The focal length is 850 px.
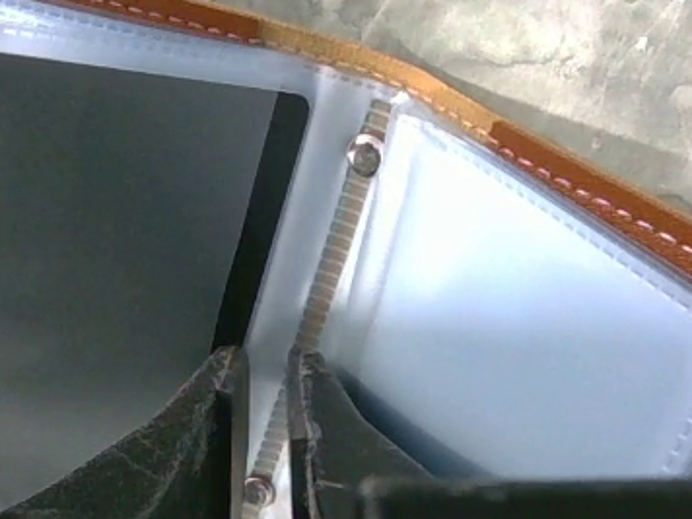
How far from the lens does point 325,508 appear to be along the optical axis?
0.251ft

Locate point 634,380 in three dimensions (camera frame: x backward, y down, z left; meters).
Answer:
(-0.099, 0.014, -0.033)

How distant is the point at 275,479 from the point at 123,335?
0.043 m

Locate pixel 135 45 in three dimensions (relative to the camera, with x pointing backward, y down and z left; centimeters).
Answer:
(-11.8, -3.0, 3.0)

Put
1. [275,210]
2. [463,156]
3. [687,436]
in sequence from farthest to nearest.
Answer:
[275,210], [463,156], [687,436]

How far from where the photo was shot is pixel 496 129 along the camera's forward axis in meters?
0.118

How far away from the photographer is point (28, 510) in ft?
0.255

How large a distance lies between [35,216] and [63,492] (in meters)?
0.055

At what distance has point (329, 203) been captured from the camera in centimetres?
13.6

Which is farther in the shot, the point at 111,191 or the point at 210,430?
the point at 111,191

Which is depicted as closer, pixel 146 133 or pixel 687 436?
pixel 687 436

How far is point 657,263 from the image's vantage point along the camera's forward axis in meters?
0.099

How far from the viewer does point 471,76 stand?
124 mm

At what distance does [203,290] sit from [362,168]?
34 millimetres

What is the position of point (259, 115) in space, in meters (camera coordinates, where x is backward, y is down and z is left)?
(-0.130, -0.022, 0.014)

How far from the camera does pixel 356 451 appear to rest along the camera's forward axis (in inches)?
3.70

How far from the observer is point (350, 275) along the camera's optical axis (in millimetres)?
137

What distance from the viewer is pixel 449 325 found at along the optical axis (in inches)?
4.73

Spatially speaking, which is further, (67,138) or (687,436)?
(67,138)

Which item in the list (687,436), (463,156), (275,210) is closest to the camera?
(687,436)

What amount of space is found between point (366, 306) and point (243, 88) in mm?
39

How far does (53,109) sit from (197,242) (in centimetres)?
3.1

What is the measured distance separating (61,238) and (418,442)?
2.46 inches
